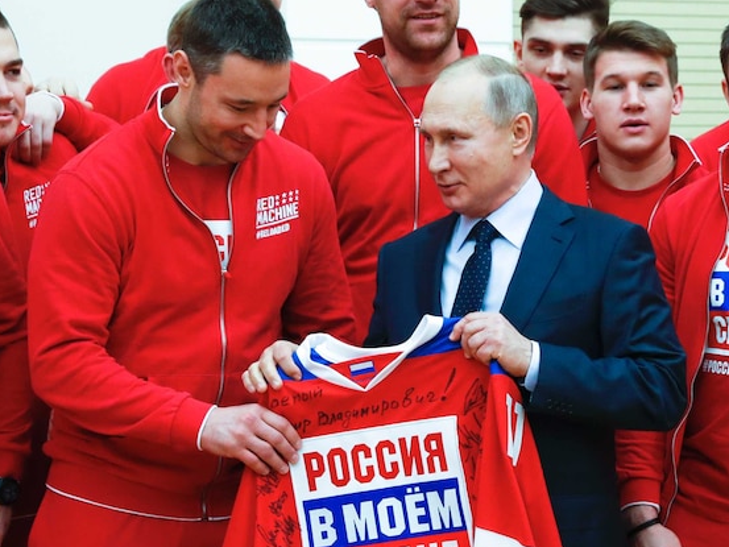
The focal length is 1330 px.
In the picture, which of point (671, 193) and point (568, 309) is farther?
point (671, 193)

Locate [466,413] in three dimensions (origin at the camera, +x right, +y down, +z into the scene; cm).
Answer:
(24, 34, 321)

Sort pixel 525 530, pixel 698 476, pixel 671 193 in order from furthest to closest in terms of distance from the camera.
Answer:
pixel 671 193 > pixel 698 476 > pixel 525 530

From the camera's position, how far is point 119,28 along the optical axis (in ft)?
23.1

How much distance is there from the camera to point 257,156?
3.70 meters

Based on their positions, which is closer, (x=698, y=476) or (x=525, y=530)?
(x=525, y=530)

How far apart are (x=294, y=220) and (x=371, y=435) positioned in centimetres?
72

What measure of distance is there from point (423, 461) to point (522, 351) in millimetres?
391

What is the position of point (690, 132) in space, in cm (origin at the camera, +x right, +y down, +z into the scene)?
(223, -97, 911)

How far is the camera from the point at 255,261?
142 inches

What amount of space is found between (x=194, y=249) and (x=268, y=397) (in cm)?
48

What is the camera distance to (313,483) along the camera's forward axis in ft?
10.8

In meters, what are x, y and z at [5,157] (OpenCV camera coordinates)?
(-1.13, -0.36, 4.20)

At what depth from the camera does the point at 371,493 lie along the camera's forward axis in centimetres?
328

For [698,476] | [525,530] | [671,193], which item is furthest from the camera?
[671,193]

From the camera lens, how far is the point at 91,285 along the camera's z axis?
343cm

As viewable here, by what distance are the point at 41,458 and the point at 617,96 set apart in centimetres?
223

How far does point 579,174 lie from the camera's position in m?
4.07

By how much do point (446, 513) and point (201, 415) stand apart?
65cm

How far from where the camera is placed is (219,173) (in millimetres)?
3613

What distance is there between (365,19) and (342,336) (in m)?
3.46

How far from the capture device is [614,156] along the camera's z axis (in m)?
4.50

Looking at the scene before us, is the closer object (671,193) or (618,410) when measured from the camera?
(618,410)
